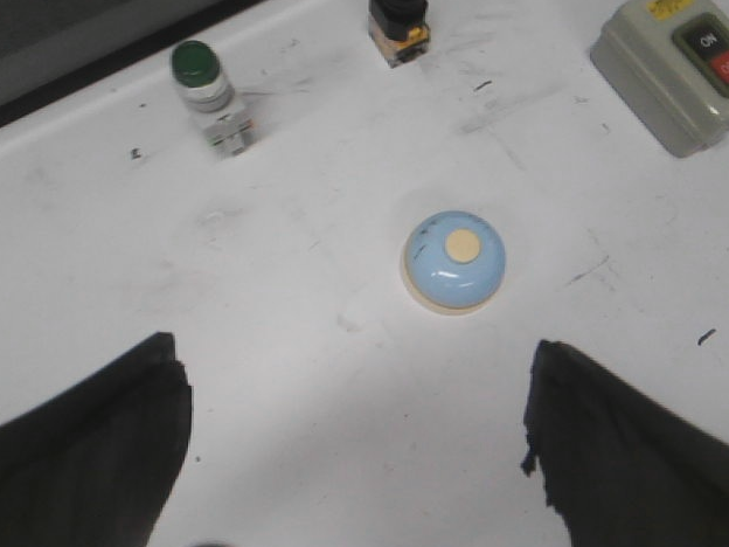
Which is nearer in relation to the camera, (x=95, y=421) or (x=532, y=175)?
(x=95, y=421)

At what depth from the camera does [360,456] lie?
325 mm

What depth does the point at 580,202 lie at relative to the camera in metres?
0.368

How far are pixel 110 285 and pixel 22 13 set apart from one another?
153 millimetres

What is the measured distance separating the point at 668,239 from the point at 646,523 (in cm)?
33.0

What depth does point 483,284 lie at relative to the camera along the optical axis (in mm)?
324

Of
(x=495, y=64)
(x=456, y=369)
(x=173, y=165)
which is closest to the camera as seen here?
(x=456, y=369)

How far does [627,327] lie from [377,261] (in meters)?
0.156

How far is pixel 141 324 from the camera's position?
1.114 feet

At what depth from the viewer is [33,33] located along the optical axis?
310mm

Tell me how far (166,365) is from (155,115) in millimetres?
315

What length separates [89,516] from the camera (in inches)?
3.10

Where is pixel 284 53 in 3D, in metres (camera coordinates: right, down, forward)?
(-0.055, -0.151, 0.388)

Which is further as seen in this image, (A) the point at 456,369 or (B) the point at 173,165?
(B) the point at 173,165

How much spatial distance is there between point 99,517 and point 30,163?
0.345 m

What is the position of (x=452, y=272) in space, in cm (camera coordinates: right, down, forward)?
(4.9, 0.0, 31.7)

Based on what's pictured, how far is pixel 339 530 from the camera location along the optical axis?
1.034 ft

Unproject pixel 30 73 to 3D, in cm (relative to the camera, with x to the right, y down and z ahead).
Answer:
(-20.6, -12.4, 35.1)

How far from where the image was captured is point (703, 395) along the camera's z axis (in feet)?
1.115

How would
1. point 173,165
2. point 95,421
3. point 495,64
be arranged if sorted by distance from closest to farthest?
1. point 95,421
2. point 173,165
3. point 495,64

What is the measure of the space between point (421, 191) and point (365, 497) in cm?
18.5

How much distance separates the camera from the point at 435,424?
33.1 centimetres
